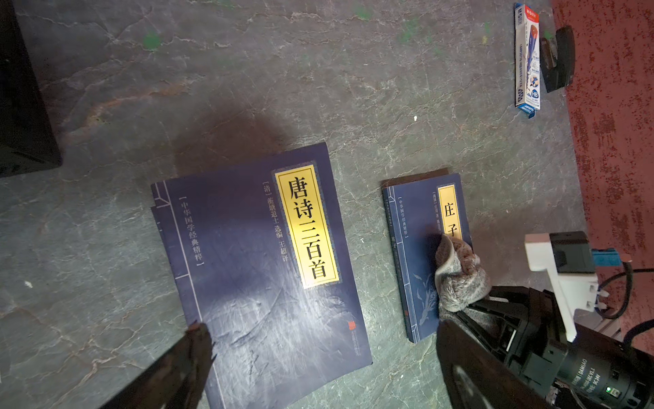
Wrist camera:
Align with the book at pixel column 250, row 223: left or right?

Left, as far as I can tell.

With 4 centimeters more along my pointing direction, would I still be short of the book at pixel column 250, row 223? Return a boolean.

true

